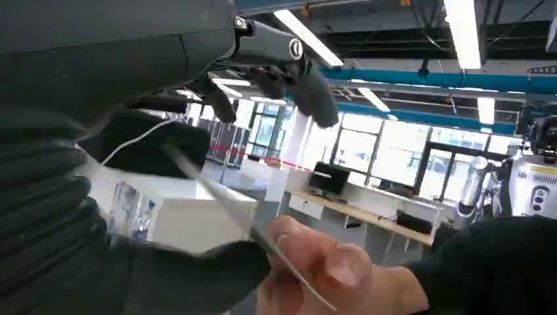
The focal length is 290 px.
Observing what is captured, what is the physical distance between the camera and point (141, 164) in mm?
561

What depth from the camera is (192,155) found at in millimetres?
627

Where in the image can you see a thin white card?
[226,204]
